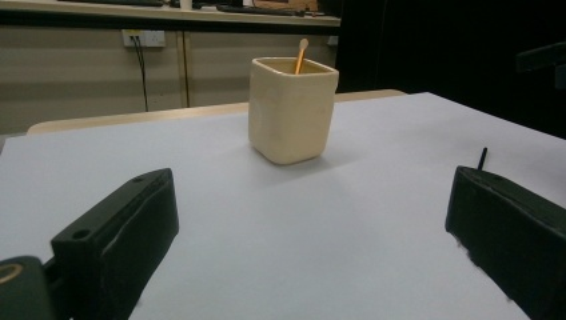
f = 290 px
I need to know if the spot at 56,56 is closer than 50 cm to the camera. no
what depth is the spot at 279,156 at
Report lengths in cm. 33.3 cm
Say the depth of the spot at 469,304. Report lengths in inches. 8.1 in
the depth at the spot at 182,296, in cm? 19.0 cm
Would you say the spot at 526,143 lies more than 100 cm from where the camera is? no
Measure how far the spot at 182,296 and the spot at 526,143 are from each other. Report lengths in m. 0.572 m
